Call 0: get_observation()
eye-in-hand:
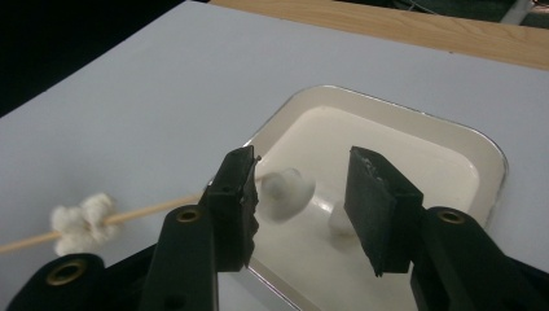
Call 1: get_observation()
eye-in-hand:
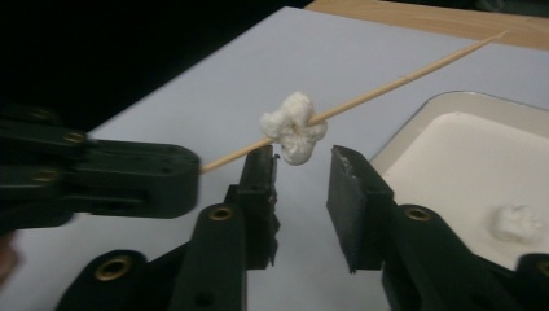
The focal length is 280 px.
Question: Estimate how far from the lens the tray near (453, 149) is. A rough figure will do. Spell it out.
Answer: twenty-two centimetres

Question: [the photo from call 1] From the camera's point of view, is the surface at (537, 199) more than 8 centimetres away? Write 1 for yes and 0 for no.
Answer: 1

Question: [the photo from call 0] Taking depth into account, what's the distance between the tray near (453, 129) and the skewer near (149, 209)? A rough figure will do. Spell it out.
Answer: twenty-two centimetres

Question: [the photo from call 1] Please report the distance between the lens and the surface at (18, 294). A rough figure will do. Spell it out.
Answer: twenty-three centimetres

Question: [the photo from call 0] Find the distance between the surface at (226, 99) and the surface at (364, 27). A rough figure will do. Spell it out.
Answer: twenty centimetres

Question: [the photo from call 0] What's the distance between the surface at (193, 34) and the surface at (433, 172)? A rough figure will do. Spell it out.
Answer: thirty-four centimetres

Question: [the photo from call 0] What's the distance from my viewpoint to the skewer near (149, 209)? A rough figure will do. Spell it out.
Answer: twenty-one centimetres

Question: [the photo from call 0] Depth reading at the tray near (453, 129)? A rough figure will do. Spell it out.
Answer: eighteen centimetres

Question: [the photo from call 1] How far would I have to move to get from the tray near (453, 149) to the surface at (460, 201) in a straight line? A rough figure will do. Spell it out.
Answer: five centimetres

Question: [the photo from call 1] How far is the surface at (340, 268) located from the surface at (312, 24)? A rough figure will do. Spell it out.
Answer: thirty-six centimetres

